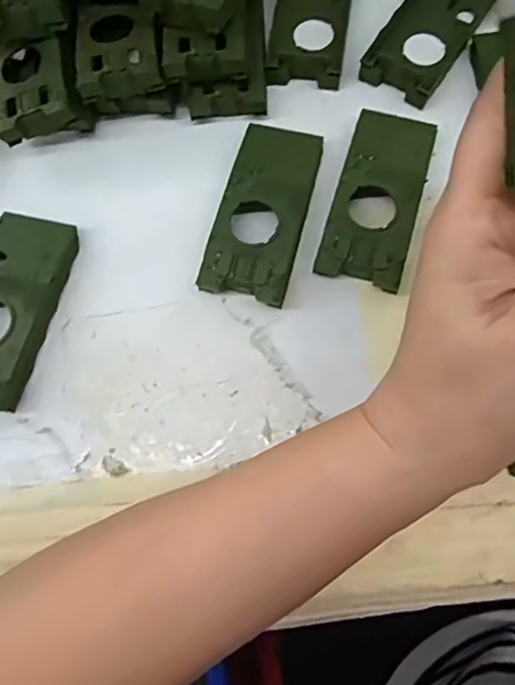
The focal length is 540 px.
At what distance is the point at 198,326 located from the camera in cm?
29.5

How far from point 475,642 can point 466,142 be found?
1.141 ft

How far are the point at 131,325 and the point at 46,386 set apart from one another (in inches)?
2.16

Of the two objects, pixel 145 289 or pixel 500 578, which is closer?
pixel 500 578

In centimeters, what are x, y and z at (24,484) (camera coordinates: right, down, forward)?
(-11.7, 7.0, 28.7)

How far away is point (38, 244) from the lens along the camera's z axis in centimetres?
30.0

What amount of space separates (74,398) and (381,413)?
7.11 inches

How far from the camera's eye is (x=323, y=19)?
33.0 centimetres

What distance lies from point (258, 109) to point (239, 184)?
5.6 cm

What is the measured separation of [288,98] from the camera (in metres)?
0.32

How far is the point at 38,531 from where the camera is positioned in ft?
0.92

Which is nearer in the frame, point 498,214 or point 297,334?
point 498,214

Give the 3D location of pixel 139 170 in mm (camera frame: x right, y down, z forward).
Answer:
(-70, -102, 314)

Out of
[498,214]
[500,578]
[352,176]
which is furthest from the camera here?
[352,176]

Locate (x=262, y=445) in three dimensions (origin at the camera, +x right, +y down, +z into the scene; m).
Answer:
(0.003, 0.051, 0.280)

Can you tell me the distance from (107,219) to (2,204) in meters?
0.06

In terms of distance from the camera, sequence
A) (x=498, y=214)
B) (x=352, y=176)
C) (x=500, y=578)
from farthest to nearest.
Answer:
(x=352, y=176) > (x=500, y=578) > (x=498, y=214)

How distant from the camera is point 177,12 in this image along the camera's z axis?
0.901 ft

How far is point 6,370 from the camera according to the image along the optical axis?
11.00 inches

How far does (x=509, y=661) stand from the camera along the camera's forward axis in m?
0.32

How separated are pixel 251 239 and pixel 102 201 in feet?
0.30

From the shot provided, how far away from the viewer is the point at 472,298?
6.19 inches
